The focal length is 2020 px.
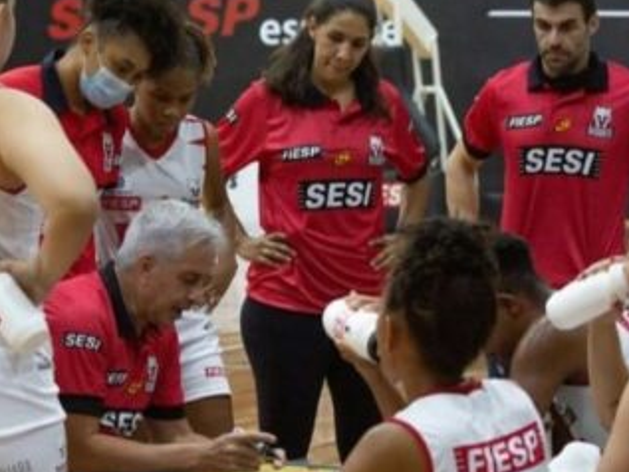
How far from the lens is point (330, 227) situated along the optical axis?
6.26m

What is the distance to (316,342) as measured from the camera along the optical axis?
6100 millimetres

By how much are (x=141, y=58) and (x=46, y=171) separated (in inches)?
69.5

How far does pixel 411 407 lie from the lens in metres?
3.27

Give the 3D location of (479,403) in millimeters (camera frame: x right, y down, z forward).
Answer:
(270, 275, 3321)

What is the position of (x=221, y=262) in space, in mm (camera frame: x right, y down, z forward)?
(-214, 62, 4641)

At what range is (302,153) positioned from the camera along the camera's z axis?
6239 millimetres

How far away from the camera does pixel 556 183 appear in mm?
6568

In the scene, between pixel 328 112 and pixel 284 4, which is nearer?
pixel 328 112

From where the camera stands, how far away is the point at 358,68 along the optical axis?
6.30 metres

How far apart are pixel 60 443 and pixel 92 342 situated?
84 cm

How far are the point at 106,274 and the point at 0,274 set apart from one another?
1.14 meters

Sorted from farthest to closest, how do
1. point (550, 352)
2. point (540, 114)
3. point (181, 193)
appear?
point (540, 114), point (181, 193), point (550, 352)

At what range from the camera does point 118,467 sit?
13.6 feet

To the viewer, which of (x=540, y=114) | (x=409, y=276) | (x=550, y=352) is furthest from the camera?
(x=540, y=114)

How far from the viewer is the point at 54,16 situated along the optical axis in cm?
2086

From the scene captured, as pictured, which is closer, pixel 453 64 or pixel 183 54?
pixel 183 54

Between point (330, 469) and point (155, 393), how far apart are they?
555mm

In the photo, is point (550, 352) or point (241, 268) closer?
point (550, 352)

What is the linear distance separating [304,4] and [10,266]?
16426mm

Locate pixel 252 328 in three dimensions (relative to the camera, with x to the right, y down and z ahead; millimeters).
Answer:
(-189, 284, 6220)

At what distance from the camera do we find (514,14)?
60.7 feet

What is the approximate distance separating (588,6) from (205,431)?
220 centimetres
